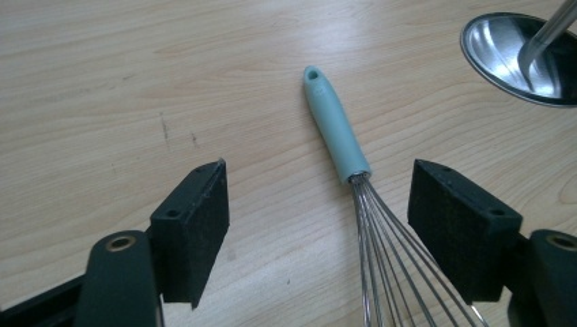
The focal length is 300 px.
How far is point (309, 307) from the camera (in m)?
0.182
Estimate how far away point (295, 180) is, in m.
0.227
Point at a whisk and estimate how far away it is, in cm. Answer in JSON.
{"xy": [411, 297], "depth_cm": 18.6}
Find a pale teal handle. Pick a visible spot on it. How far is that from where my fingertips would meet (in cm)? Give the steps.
Where the fingertips would meet: pixel (313, 183), depth ≈ 11.4 cm
Pale teal handle: pixel (349, 160), depth ≈ 20.6 cm
Forward = object depth - fingertip depth = 20.6 - 11.4 = 9.2 cm
Right of the fingertips ≈ 3.2 cm
Down from the fingertips ≈ -1.0 cm
Distance = sqrt(forward^2 + right^2 + down^2) = sqrt(9.2^2 + 3.2^2 + (-1.0)^2) = 9.8 cm
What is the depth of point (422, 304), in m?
0.179
